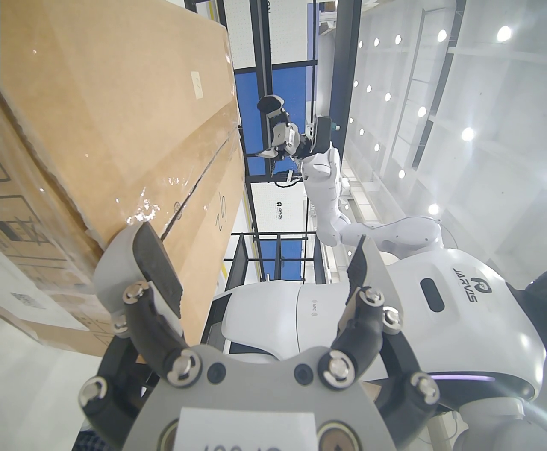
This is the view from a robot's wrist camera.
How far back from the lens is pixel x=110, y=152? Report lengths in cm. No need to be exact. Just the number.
9

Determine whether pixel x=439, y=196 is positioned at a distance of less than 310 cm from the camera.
nope

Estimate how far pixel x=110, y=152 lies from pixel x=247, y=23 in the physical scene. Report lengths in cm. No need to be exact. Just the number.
292

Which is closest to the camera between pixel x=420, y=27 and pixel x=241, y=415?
pixel x=241, y=415

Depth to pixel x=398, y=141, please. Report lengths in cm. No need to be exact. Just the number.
476

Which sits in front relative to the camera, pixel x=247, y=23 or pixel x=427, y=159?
pixel x=247, y=23

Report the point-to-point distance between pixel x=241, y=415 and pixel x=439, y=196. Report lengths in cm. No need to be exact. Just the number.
558

